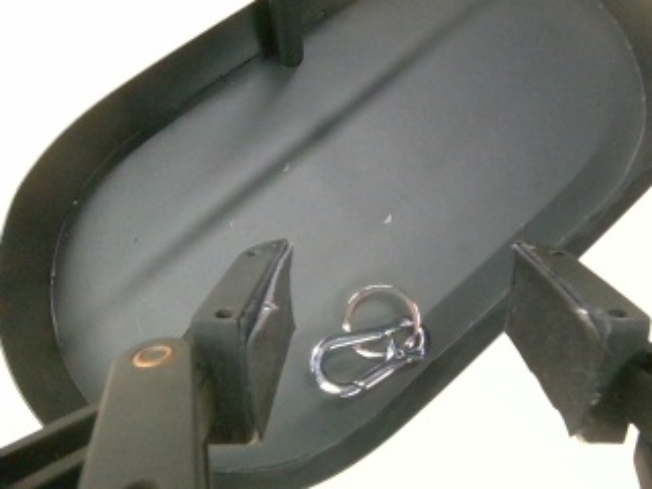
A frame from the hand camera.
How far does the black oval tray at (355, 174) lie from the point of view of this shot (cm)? 19.1 cm
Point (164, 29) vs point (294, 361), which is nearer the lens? point (294, 361)
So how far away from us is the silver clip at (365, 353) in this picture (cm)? 17.5 cm
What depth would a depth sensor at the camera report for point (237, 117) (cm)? 19.4 cm
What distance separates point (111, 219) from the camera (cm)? 18.3 cm
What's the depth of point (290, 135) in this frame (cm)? 19.3 cm
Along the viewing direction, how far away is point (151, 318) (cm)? 17.6 cm
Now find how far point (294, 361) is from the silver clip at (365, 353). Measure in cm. 2.8 cm
